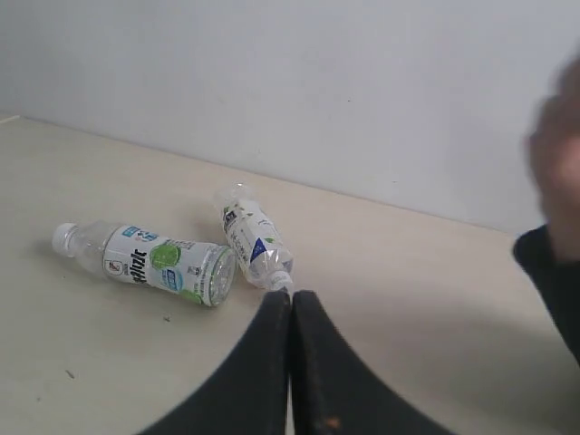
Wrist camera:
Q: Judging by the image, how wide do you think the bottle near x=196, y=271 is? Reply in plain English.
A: The bottle near x=196, y=271 is approximately 5.9 cm in width.
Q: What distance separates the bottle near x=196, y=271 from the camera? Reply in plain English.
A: Looking through the camera, the bottle near x=196, y=271 is about 49.0 cm away.
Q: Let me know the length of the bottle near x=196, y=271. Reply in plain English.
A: Along its longest axis, the bottle near x=196, y=271 measures 22.8 cm.
